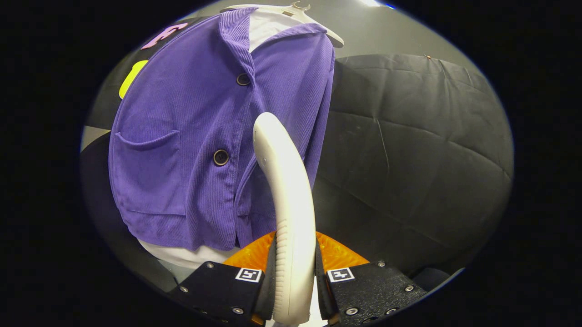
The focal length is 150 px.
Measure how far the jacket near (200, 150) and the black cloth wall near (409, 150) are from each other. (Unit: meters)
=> 0.606 meters
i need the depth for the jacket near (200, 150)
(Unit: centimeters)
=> I'd say 15.5 centimeters.
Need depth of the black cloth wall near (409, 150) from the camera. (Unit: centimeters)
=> About 42.8 centimeters.
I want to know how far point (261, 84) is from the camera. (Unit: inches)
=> Somewhere near 6.8 inches.
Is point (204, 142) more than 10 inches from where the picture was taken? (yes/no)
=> No.
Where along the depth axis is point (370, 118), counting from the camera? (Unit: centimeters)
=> Roughly 56.6 centimeters from the viewpoint.
